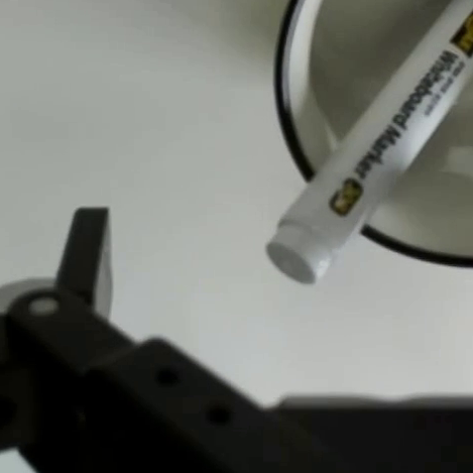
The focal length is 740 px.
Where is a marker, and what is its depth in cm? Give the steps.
Pixel: (361, 170)
Endpoints: (395, 73), (445, 113)
Apparent size = √((445 − 395)² + (113 − 73)²) = 64 px
Physical size ≈ 1.6 cm
Depth = focal length × physical size ÷ apparent size = 740 × 1.6 ÷ 64 = 18.5 cm
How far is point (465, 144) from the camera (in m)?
0.21
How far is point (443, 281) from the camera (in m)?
0.28
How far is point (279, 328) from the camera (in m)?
0.30
